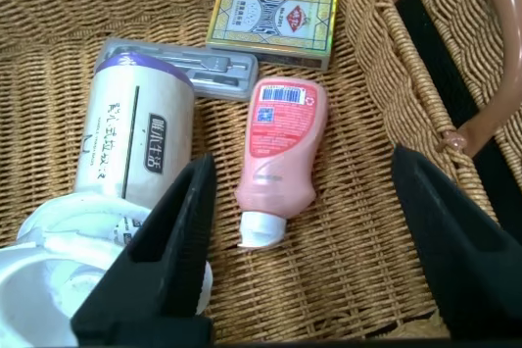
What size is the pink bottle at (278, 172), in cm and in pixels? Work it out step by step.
Actual size ≈ 11.0 cm
Edge pixels: (267, 245), (293, 78)
Size in pixels = √((293 − 267)² + (245 − 78)²) = 169 px
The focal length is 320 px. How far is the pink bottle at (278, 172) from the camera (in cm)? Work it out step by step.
Depth = focal length × actual size / size in pixels = 320 × 11.0 / 169 = 20.8 cm
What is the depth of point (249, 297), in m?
0.206
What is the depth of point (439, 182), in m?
0.095
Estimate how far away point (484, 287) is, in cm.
6.7
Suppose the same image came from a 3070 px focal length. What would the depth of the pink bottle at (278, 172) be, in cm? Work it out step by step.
Depth = focal length × actual size / size in pixels = 3070 × 11.0 / 169 = 199.8 cm
